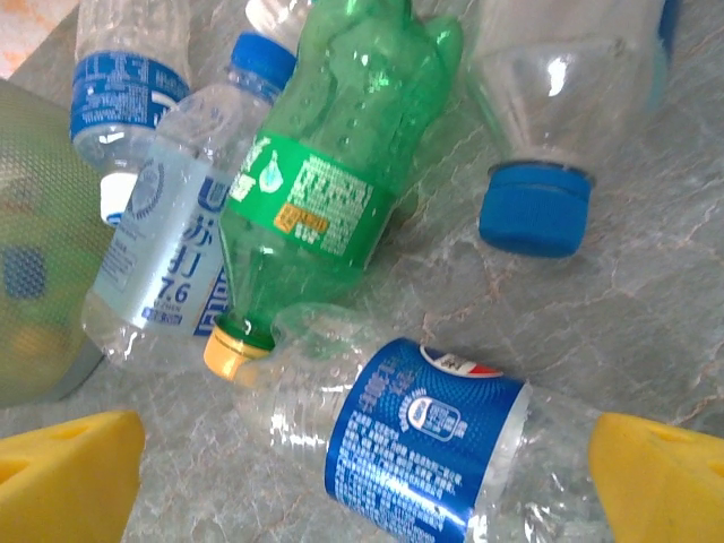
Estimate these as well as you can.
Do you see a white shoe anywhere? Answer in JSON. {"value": false}
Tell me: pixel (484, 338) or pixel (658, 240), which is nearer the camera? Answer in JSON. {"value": "pixel (658, 240)"}
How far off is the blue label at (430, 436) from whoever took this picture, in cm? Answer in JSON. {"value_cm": 11.3}
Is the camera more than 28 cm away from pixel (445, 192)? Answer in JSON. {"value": false}
